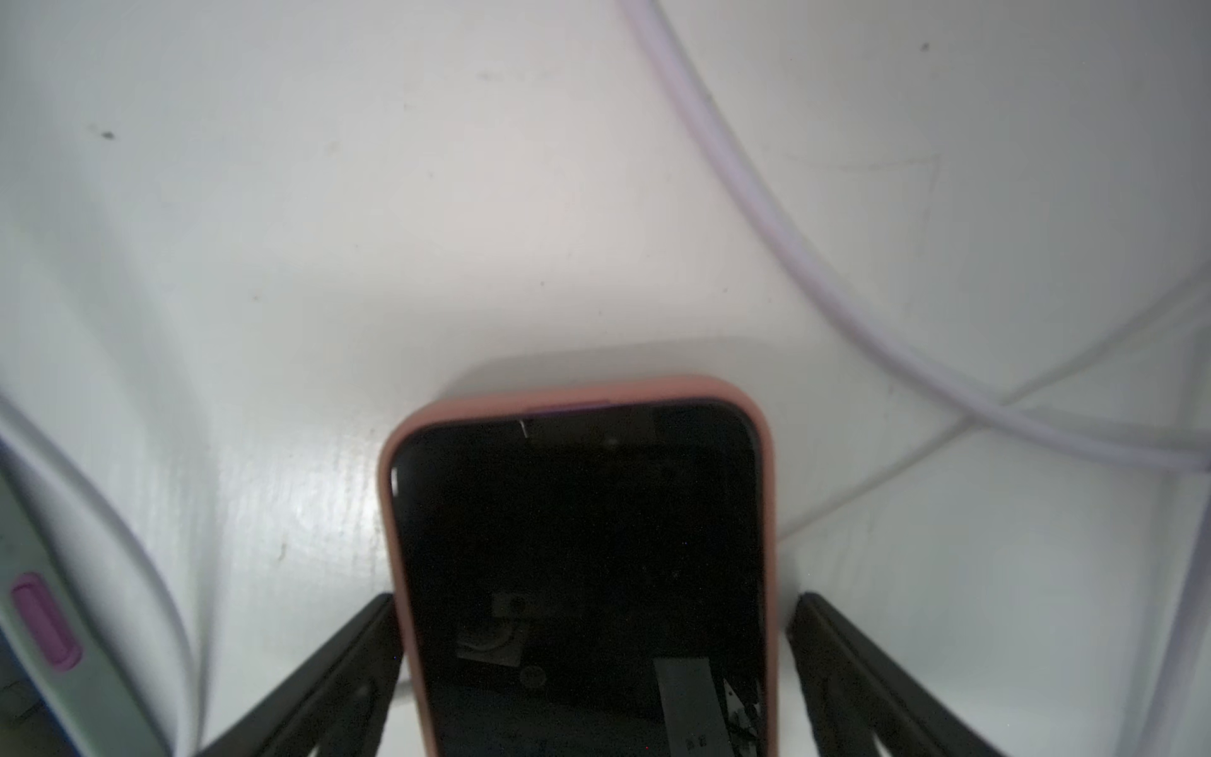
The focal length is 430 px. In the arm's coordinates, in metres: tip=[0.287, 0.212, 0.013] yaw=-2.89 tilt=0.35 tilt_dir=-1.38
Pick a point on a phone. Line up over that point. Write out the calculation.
Phone: pixel (578, 511)
Where the gripper would land: (598, 615)
Gap right in the picture ~ -0.005 m
Gap up in the picture ~ 0.025 m
Picture right, in the arm's axes = (cos(yaw), sin(yaw)) = (cos(-2.89), sin(-2.89)) = (-0.969, -0.249)
Picture up, in the arm's axes = (-sin(yaw), cos(yaw)) = (0.249, -0.969)
Move = gap right * picture right + gap up * picture up = -0.005 * (-0.969, -0.249) + 0.025 * (0.249, -0.969) = (0.011, -0.023) m
New position = tip + move = (0.287, 0.212) + (0.011, -0.023) = (0.298, 0.189) m
Distance to move = sqrt(0.011**2 + (-0.023)**2) = 0.025 m
Lined up already (within 0.02 m)? 0.025 >= 0.02, so no
